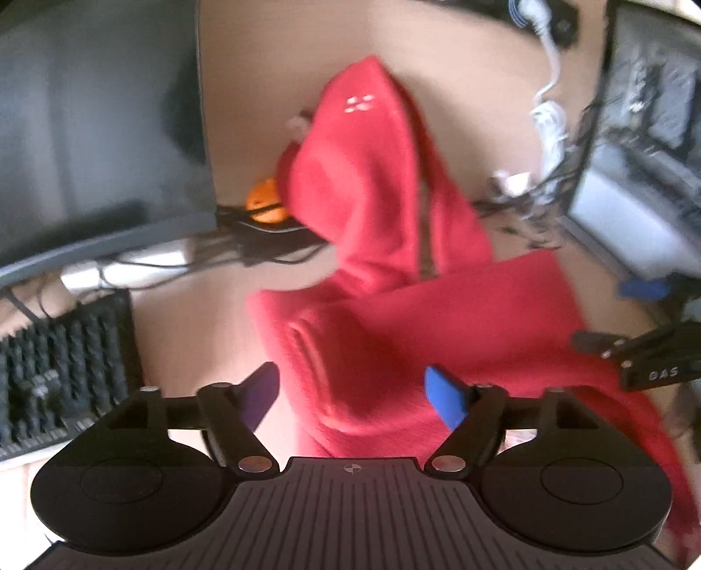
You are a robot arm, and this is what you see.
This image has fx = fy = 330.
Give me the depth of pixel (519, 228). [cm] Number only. 42.8
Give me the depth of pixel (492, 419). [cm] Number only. 7.6
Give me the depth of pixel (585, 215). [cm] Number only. 39.7
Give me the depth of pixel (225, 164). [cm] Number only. 32.8
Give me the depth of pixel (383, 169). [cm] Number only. 25.1
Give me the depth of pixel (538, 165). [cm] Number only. 44.9
